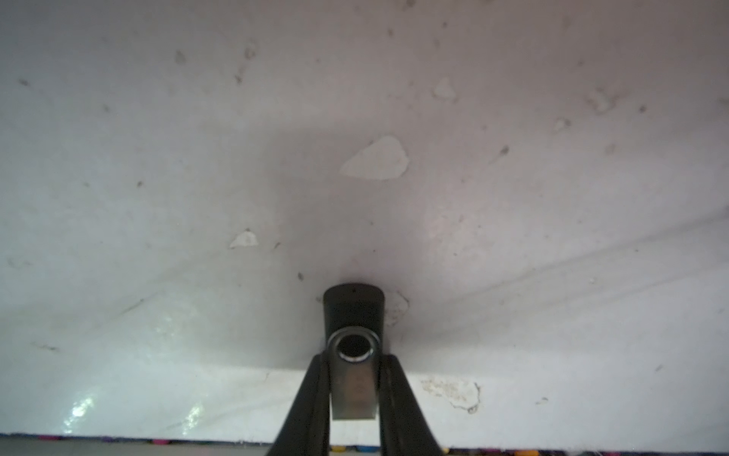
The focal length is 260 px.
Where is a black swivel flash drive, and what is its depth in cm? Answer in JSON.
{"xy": [353, 312], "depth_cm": 8.2}
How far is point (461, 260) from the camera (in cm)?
8.1
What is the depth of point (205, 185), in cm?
7.1
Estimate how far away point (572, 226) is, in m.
0.08
